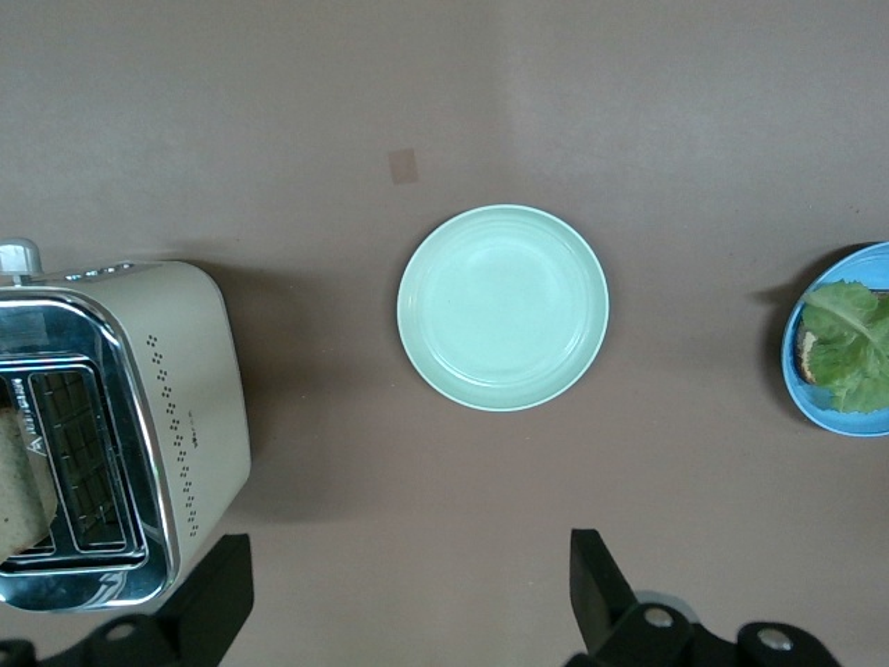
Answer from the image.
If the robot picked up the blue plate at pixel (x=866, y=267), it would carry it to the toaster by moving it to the left in the frame.
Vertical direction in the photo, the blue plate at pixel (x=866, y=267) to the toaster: down.
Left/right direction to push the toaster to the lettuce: right.
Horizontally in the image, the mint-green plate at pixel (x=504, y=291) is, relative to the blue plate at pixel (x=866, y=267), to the left.
